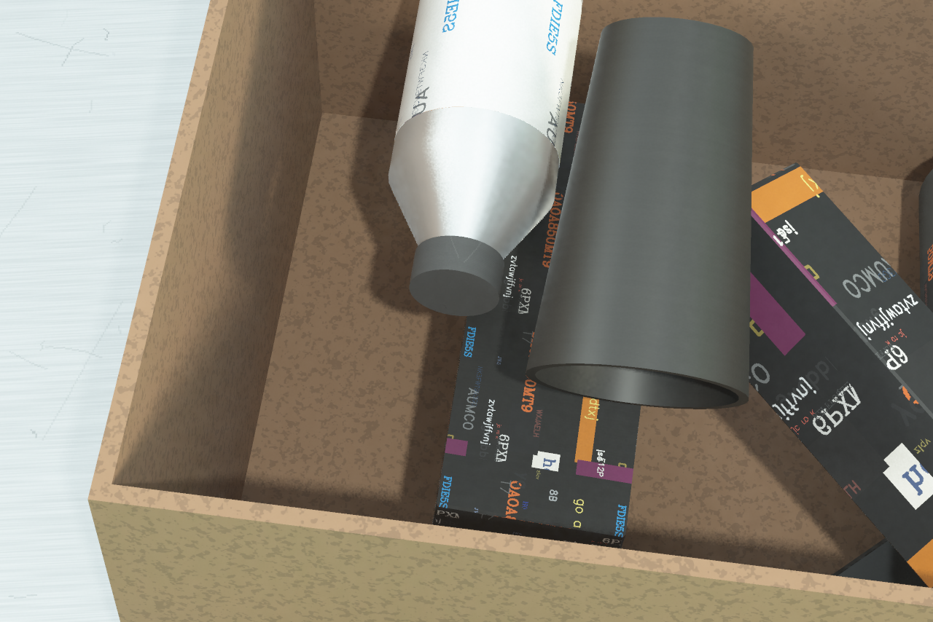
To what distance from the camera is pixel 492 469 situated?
0.830 meters

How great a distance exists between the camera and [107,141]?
3.381ft

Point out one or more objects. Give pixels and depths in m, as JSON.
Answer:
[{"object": "cup", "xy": [655, 225], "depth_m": 0.755}]

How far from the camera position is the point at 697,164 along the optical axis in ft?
2.499

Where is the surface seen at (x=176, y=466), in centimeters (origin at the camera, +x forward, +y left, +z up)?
(79.8, 9.1, -4.9)

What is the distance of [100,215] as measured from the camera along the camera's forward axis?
101.2 cm

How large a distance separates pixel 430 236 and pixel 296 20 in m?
0.139

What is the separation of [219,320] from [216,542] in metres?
0.151

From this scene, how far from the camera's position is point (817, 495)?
0.943 meters

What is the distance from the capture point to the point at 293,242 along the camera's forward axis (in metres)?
0.997

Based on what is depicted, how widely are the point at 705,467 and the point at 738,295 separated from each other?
19.6 cm

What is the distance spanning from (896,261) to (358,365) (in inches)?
8.51

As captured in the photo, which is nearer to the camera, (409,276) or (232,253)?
(232,253)

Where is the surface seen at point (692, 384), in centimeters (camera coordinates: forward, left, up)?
(80.1, -7.1, -2.3)

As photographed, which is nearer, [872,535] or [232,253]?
[232,253]

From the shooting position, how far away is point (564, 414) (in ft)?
2.767

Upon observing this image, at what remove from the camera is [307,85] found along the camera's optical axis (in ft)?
3.225

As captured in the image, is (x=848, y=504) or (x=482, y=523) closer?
(x=482, y=523)
